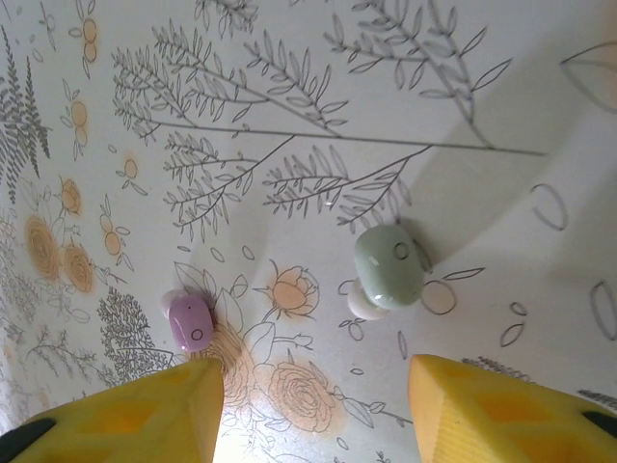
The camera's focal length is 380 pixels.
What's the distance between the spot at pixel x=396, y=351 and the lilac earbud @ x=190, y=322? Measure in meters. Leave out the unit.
0.076
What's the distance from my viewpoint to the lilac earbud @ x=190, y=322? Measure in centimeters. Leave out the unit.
13.9
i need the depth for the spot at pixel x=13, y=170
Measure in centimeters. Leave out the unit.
22.3
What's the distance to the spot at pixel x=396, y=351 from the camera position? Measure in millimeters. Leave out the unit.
108
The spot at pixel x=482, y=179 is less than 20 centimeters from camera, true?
Yes
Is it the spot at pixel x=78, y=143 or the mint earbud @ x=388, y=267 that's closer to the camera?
mint earbud @ x=388, y=267
